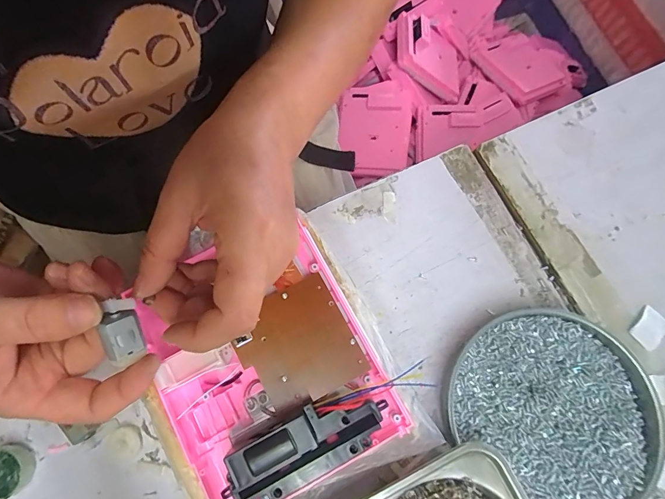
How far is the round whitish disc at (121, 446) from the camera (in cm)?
27.4
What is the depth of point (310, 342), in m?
0.250
